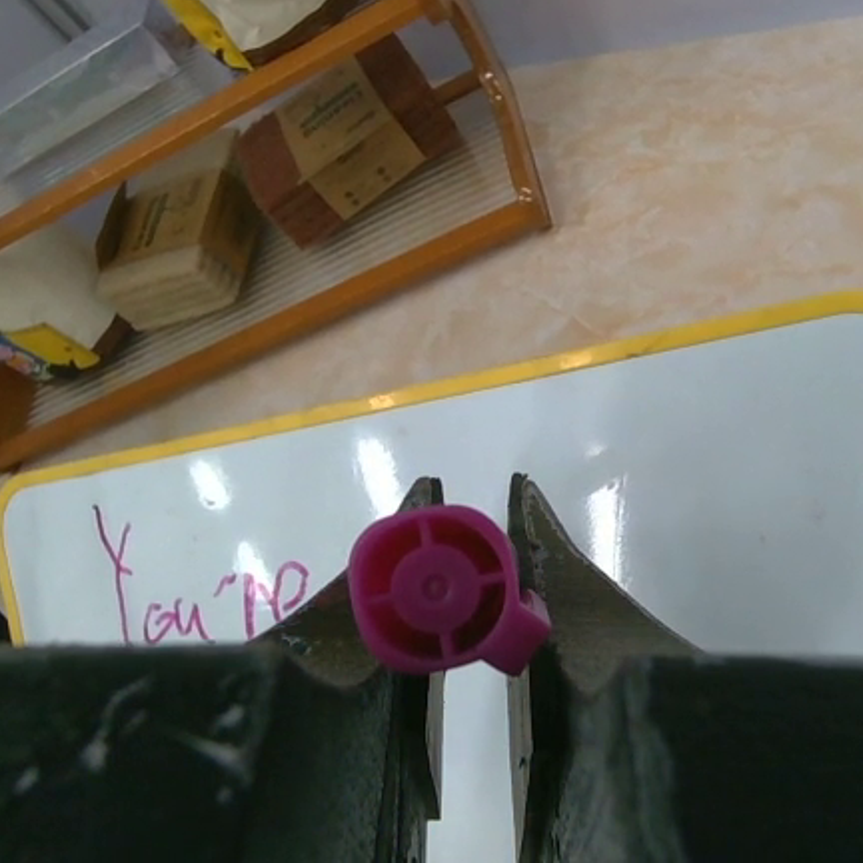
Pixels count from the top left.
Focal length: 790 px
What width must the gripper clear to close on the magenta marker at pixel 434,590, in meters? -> Looks like 0.017m.
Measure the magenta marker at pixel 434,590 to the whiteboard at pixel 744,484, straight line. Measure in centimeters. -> It comes to 14.1cm.
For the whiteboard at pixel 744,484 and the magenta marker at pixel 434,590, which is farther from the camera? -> The whiteboard is the more distant one.
